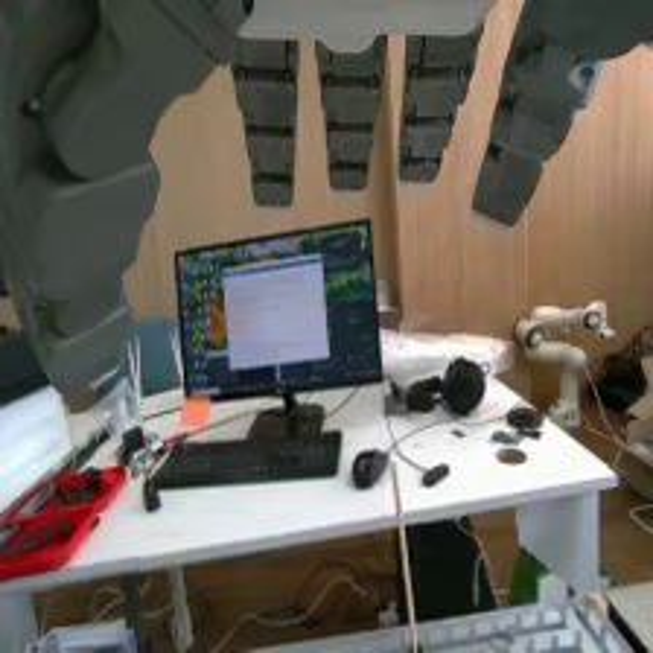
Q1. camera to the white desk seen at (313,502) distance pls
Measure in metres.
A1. 0.790 m

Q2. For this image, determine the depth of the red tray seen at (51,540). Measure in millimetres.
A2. 769 mm

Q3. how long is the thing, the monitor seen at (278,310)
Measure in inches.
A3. 21.1 in

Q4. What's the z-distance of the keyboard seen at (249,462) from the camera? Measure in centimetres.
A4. 93.7 cm

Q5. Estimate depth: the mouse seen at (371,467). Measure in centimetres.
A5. 81.9 cm

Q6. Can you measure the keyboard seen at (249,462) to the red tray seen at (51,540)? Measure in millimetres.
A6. 397 mm

